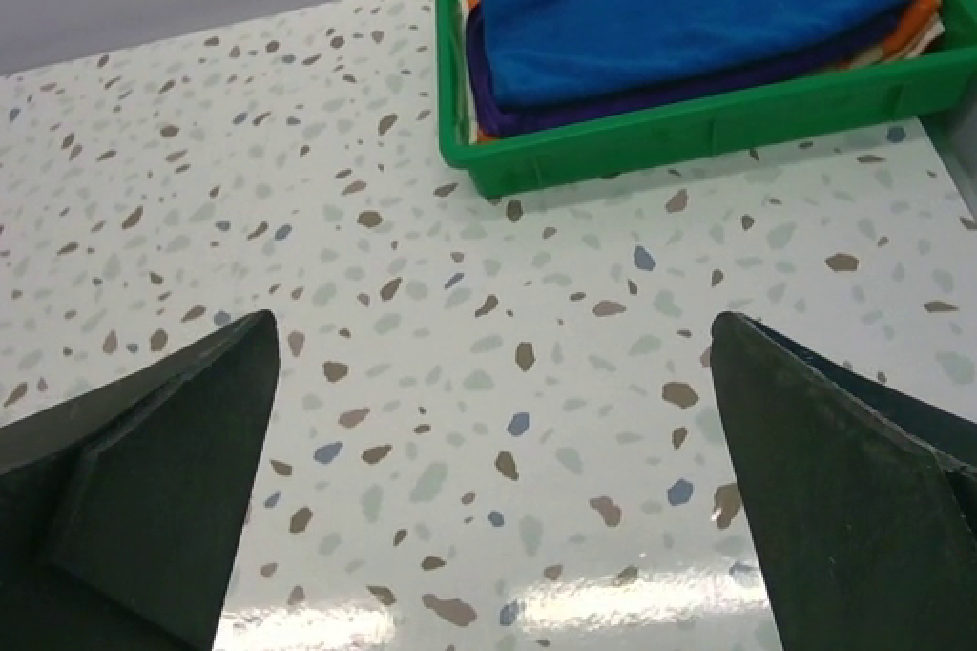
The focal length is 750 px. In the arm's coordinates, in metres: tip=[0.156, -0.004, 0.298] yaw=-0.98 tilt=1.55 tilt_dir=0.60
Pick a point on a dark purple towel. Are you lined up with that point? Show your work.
Dark purple towel: pixel (498, 123)
Where the gripper would land, going straight down: (627, 632)
Error right in the image ≈ -0.053 m
Error up in the image ≈ 0.318 m
Image right, in the arm's axes = (cos(yaw), sin(yaw)) = (cos(-0.98), sin(-0.98)) = (0.557, -0.830)
Image up, in the arm's axes = (-sin(yaw), cos(yaw)) = (0.830, 0.557)
Move = error right × image right + error up × image up = -0.053 × (0.557, -0.830) + 0.318 × (0.830, 0.557) = (0.234, 0.221) m
New position = tip + move = (0.156, -0.004) + (0.234, 0.221) = (0.390, 0.217) m
Distance to move = √(0.234² + 0.221²) = 0.322 m
Lined up (within 0.02 m)? 0.322 ≥ 0.02, so no
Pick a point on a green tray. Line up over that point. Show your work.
Green tray: pixel (848, 100)
Where the gripper would land, going straight down: (627, 632)
Error right in the image ≈ 0.183 m
Error up in the image ≈ 0.306 m
Image right, in the arm's axes = (cos(yaw), sin(yaw)) = (cos(-0.98), sin(-0.98)) = (0.557, -0.830)
Image up, in the arm's axes = (-sin(yaw), cos(yaw)) = (0.830, 0.557)
Move = error right × image right + error up × image up = 0.183 × (0.557, -0.830) + 0.306 × (0.830, 0.557) = (0.356, 0.019) m
New position = tip + move = (0.156, -0.004) + (0.356, 0.019) = (0.512, 0.015) m
Distance to move = √(0.356² + 0.019²) = 0.357 m
Lined up already (within 0.02 m)? 0.357 ≥ 0.02, so no
